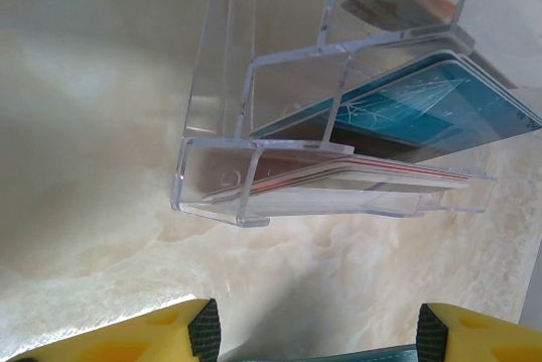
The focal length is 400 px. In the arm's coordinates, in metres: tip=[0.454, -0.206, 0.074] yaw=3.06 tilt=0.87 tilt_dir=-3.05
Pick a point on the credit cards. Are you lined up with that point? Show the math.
Credit cards: pixel (423, 107)
Going straight down, the gripper lands at: (189, 246)
Error right in the image ≈ 0.030 m
Error up in the image ≈ 0.048 m
Image right, in the arm's axes = (cos(yaw), sin(yaw)) = (cos(3.06), sin(3.06)) = (-0.997, 0.082)
Image up, in the arm's axes = (-sin(yaw), cos(yaw)) = (-0.082, -0.997)
Move = error right × image right + error up × image up = 0.030 × (-0.997, 0.082) + 0.048 × (-0.082, -0.997) = (-0.034, -0.045) m
Target = tip + move = (0.454, -0.206) + (-0.034, -0.045) = (0.420, -0.251) m
Length of the move = √((-0.034)² + (-0.045)²) = 0.056 m
Lined up (within 0.02 m)? 0.056 ≥ 0.02, so no
